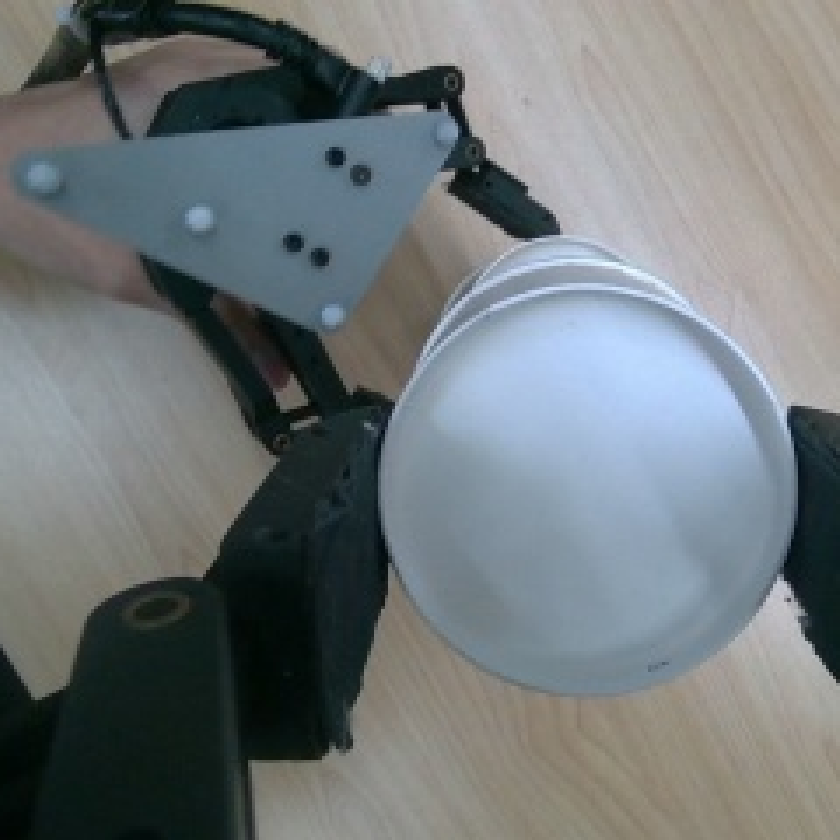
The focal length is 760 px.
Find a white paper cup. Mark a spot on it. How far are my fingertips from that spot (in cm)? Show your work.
Where the fingertips would meet: pixel (576, 463), depth: about 11.2 cm
White paper cup: pixel (586, 470), depth: about 9.1 cm
Ahead = object depth - fingertip depth = 9.1 - 11.2 = -2.1 cm
Right of the fingertips: about -0.1 cm
Down from the fingertips: about 0.0 cm
Total distance = sqrt(ahead^2 + right^2 + down^2) = sqrt((-2.1)^2 + (-0.1)^2 + 0.0^2) = 2.1 cm
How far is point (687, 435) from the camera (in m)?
0.090
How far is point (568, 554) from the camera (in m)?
0.092
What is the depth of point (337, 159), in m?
0.175
